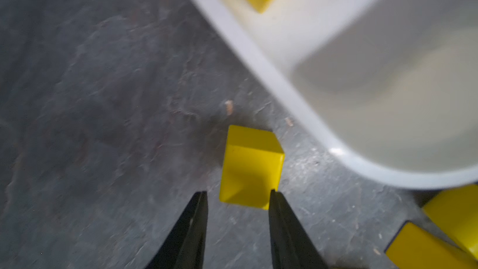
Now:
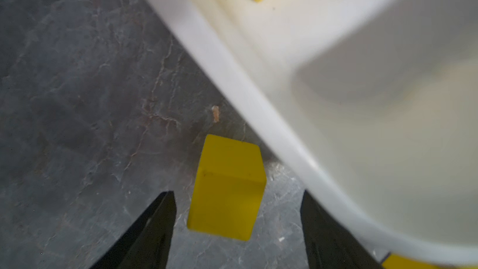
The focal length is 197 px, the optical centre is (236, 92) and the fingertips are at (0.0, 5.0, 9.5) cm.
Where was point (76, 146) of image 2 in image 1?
[111, 141]
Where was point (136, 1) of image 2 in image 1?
[164, 17]
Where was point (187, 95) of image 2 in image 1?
[205, 92]
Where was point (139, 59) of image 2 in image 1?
[166, 64]
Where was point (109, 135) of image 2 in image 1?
[139, 130]
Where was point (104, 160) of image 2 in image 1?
[134, 152]
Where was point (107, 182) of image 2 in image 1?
[136, 173]
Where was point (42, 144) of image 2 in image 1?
[82, 140]
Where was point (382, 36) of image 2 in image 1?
[366, 34]
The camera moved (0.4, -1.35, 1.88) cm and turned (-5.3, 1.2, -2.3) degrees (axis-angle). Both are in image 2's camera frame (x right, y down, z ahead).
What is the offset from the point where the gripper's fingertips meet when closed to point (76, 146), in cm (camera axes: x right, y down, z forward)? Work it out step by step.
Same point in image 1: (111, 141)
Lens distortion: small
Without the rotation = (111, 141) rotated by (5.3, -1.2, 2.3) degrees = (106, 117)
Shift in x = 106 - 76 = 30 px
Pixels from centre = 106 - 236 = -130 px
Depth = (focal length * move right - pixels from centre * move ahead) / shift = (197 * 0.4 - (-130) * 1.88) / 30 = (78.8 - (-244.4)) / 30 = 323.2 / 30 = 10.8 cm
Right of the camera ~ -8.8 cm
Down from the camera ~ 2.8 cm
From the fingertips = (right, down, depth) - fingertips = (-8.8, 2.8, 10.8) - (0.0, 5.0, 9.5) = (-8.8, -2.2, 1.3) cm
Between the fingers? no
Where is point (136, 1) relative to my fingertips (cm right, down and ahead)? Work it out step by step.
Same point in image 1: (164, 17)
Lens distortion: small
Without the rotation = (164, 17) rotated by (5.3, -1.2, 2.3) degrees = (160, -9)
Shift in x = 160 - 136 = 24 px
Pixels from centre = 160 - 236 = -76 px
Depth = (focal length * move right - pixels from centre * move ahead) / shift = (197 * 0.4 - (-76) * 1.88) / 24 = (78.8 - (-142.88)) / 24 = 221.68 / 24 = 9.2 cm
Right of the camera ~ -4.7 cm
Down from the camera ~ -4.1 cm
From the fingertips = (right, down, depth) - fingertips = (-4.7, -4.1, 9.2) - (0.0, 5.0, 9.5) = (-4.7, -9.1, -0.3) cm
Between the fingers? no
